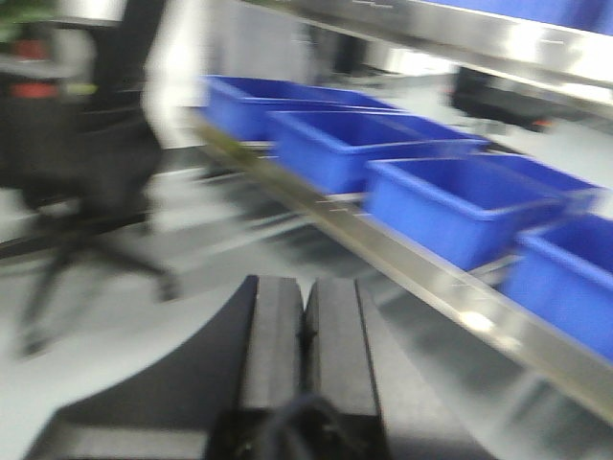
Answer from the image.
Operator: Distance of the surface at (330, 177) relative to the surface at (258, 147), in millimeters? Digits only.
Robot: 370
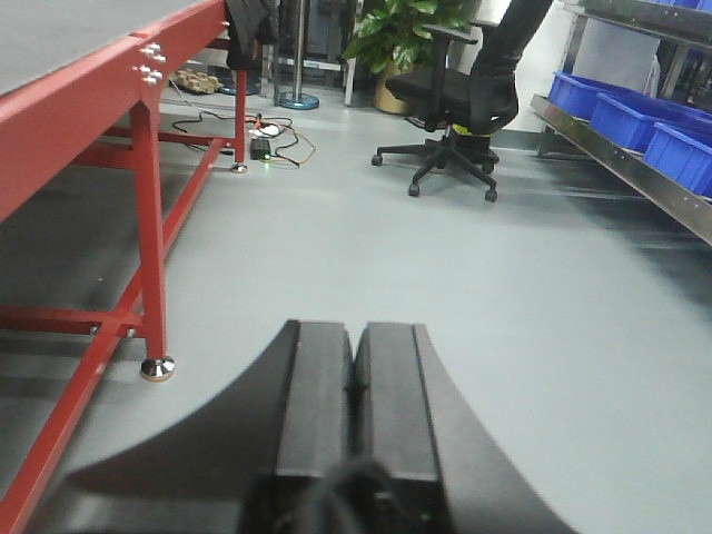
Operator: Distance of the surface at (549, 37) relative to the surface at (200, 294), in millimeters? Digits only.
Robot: 2354
